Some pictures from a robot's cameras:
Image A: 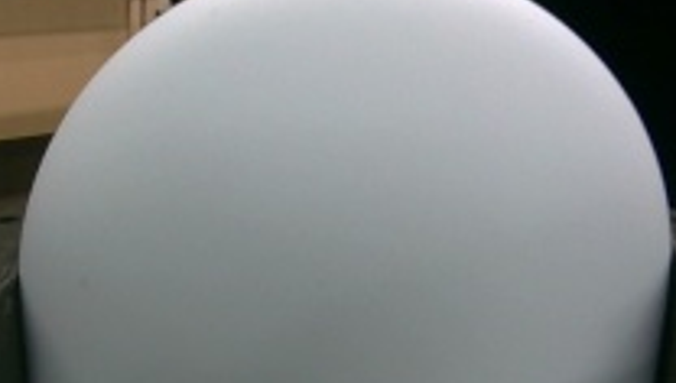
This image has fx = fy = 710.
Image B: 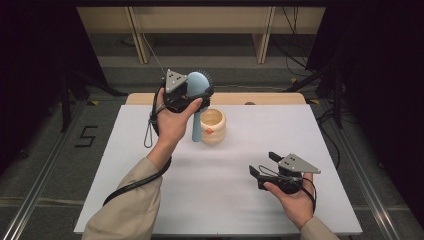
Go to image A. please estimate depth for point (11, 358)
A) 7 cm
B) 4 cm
A)
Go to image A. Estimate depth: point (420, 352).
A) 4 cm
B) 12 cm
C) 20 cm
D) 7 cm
D)
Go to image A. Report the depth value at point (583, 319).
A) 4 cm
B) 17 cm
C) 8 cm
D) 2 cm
C)
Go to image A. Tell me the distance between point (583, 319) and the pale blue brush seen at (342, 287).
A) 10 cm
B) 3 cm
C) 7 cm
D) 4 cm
B)
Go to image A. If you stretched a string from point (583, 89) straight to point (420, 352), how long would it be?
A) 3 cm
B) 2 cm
A)
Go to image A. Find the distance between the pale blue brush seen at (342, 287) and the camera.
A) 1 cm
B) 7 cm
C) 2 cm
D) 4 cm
B)
